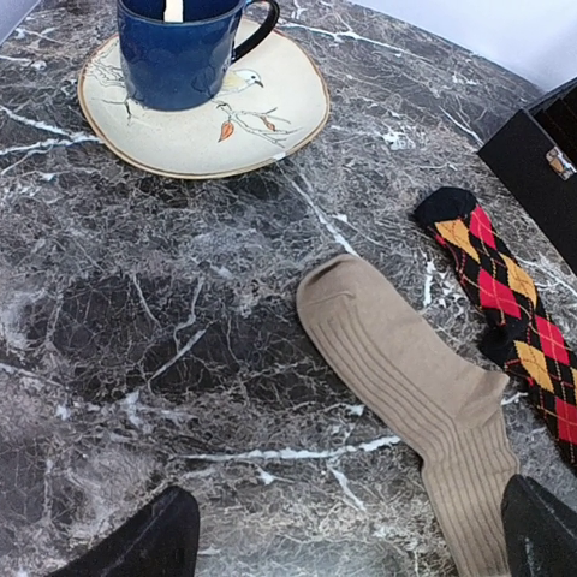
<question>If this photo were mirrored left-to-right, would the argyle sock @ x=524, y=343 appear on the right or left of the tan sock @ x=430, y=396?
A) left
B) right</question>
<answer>A</answer>
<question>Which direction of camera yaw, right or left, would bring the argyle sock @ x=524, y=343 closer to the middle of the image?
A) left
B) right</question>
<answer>B</answer>
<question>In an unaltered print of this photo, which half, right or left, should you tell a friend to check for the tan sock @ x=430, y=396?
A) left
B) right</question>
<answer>B</answer>
